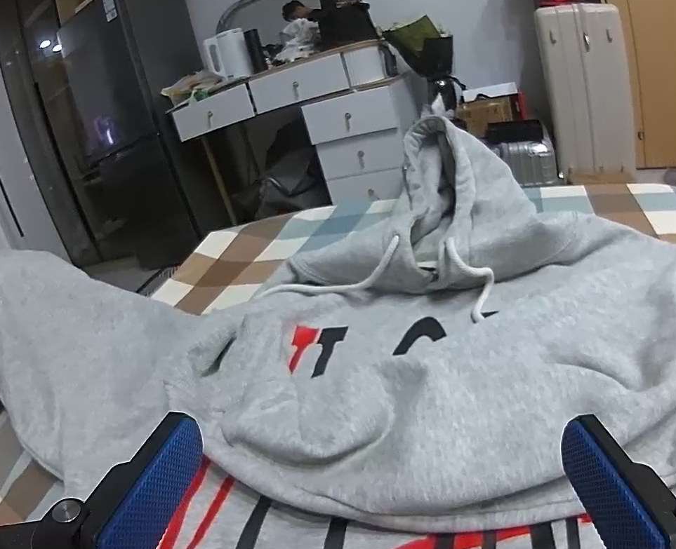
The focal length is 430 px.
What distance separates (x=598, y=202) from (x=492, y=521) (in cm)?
41.0

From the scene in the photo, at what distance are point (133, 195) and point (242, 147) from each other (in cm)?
56.4

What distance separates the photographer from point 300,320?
14.53 inches

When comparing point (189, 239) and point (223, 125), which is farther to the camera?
point (189, 239)

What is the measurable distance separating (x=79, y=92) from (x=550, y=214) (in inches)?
80.79

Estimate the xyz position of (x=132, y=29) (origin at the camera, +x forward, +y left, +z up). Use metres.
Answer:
(1.423, 0.867, 0.997)

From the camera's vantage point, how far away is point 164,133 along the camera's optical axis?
162.6 cm

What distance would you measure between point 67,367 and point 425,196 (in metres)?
0.40

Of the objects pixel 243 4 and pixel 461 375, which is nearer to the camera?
pixel 461 375

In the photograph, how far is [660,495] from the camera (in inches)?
2.35

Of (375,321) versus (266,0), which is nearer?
(375,321)

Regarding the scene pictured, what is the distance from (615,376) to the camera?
202 mm

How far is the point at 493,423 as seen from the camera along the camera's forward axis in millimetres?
195

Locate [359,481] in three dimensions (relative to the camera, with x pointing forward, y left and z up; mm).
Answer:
(191, -8, -99)

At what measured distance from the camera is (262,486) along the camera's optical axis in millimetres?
210

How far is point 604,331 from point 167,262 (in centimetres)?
199.6

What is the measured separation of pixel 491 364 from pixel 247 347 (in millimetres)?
164

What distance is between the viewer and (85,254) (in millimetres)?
2279

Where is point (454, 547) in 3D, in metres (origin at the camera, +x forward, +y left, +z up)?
(0.165, -0.051, -0.126)

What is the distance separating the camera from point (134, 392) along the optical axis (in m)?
0.33

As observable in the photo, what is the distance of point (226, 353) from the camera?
30.8 centimetres

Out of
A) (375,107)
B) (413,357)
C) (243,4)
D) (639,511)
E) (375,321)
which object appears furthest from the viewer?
(243,4)

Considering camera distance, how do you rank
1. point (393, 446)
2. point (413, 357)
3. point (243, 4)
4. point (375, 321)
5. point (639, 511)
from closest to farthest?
point (639, 511)
point (393, 446)
point (413, 357)
point (375, 321)
point (243, 4)
